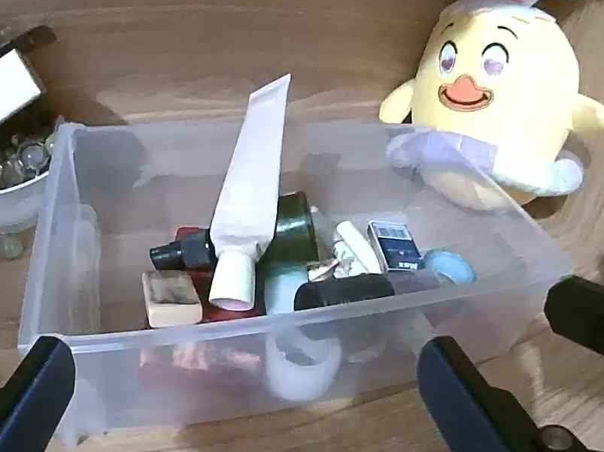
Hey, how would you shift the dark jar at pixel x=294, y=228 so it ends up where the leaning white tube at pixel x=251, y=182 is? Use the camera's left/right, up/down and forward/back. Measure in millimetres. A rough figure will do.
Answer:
Left: 22 millimetres, up: 24 millimetres, forward: 8 millimetres.
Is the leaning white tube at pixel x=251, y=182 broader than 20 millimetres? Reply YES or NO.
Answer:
YES.
